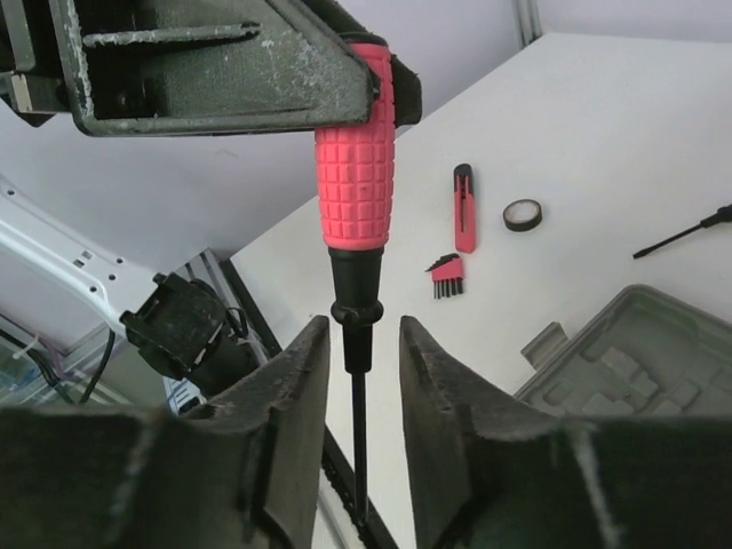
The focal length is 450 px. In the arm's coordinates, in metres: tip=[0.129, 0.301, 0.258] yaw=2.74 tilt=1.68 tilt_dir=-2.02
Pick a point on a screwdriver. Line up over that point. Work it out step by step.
Screwdriver: at (355, 154)
Going straight down, the gripper lands at: (363, 324)
Error right in the image ≈ 0.022 m
Error up in the image ≈ 0.008 m
Image right, in the arm's axes = (cos(yaw), sin(yaw)) = (cos(2.74), sin(2.74)) = (-0.920, 0.391)
Image up, in the arm's axes = (-sin(yaw), cos(yaw)) = (-0.391, -0.920)
Move = error right · image right + error up · image up = 0.022 · (-0.920, 0.391) + 0.008 · (-0.391, -0.920) = (-0.023, 0.001) m
New position = tip + move = (0.129, 0.301) + (-0.023, 0.001) = (0.106, 0.302) m
Distance to move = √((-0.023)² + 0.001²) = 0.023 m
Already lined up (within 0.02 m)? 0.023 ≥ 0.02, so no
